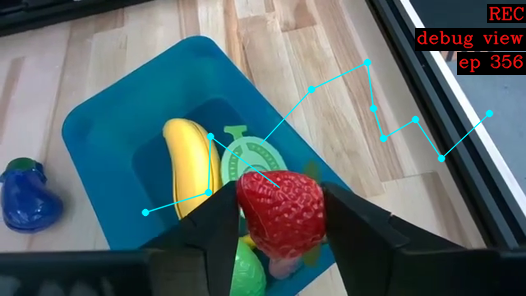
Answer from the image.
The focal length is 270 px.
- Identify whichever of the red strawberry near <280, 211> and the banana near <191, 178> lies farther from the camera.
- the banana
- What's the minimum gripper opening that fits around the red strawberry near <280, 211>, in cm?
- Best guess: 3 cm.
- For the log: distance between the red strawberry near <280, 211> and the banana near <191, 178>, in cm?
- I'd say 12 cm.
